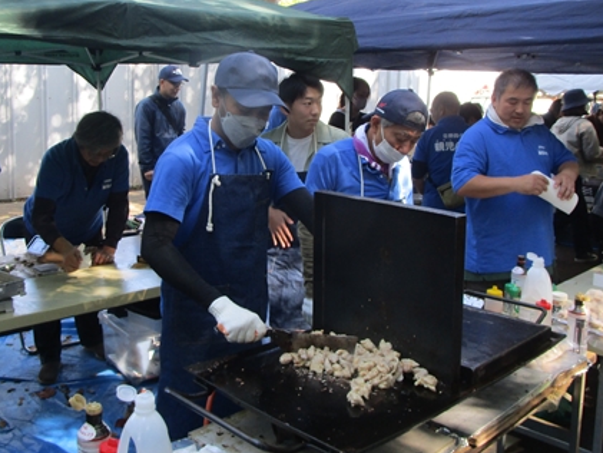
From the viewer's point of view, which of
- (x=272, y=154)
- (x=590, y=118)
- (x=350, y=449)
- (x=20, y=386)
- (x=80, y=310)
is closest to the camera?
(x=350, y=449)

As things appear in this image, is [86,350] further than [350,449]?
Yes

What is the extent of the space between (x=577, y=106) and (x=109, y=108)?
7.35 metres

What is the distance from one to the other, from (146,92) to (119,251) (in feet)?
24.1

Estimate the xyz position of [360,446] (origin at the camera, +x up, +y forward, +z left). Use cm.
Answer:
(-47, 133, -12)

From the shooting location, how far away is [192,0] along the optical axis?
127 inches

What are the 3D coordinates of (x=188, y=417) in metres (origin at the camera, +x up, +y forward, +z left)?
(-0.71, 2.28, 0.43)

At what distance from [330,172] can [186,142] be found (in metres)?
0.89

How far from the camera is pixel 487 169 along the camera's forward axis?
121 inches

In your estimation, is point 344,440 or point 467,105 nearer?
point 344,440

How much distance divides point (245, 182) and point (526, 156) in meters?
1.67

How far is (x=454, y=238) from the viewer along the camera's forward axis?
160 cm

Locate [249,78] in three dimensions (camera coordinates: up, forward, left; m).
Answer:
(0.49, 1.93, 0.17)

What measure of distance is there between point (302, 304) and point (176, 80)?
406 cm

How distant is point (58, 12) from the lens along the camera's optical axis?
254 centimetres

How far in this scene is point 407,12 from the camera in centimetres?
433

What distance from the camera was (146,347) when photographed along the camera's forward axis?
388 cm

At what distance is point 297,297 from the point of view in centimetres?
266

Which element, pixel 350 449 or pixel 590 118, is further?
pixel 590 118

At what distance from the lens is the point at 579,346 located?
2415mm

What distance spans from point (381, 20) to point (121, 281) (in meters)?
2.67

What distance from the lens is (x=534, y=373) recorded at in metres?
2.15

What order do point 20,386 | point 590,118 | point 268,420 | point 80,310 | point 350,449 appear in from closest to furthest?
point 350,449, point 268,420, point 80,310, point 20,386, point 590,118
